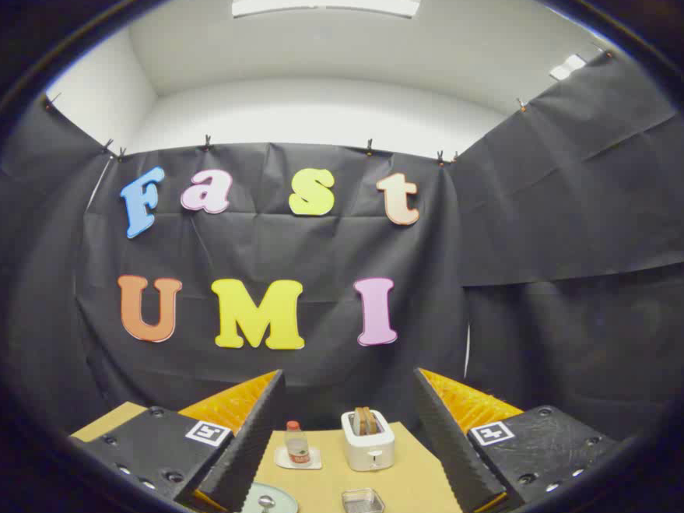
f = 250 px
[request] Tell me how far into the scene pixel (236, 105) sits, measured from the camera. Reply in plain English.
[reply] I'd say 128.7 cm.
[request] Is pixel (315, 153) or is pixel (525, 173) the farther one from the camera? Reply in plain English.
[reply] The farther one is pixel (315, 153).
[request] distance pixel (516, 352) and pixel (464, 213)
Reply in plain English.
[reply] ~70.6 cm
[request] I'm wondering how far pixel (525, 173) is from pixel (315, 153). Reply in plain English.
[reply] ~93.1 cm
